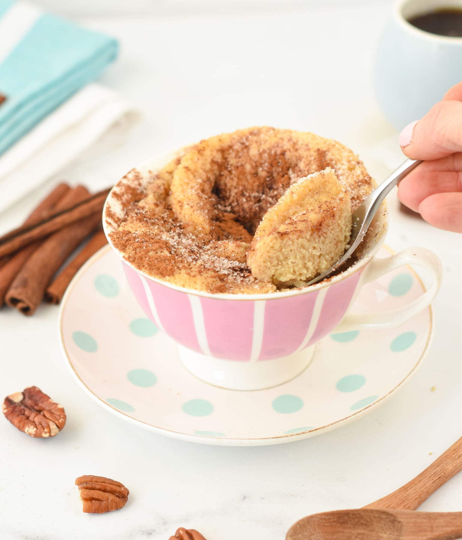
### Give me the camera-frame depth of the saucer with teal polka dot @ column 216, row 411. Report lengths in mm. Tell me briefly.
Maybe 360 mm.

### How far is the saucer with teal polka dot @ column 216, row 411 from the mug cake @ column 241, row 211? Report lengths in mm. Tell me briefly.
86 mm

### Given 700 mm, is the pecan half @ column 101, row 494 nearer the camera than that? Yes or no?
Yes.

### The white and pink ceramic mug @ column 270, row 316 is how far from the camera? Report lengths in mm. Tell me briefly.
The depth is 335 mm.

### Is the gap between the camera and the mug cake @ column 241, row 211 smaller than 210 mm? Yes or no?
No.

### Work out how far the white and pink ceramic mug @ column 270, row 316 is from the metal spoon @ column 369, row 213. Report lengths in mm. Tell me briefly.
Best guess: 58 mm.

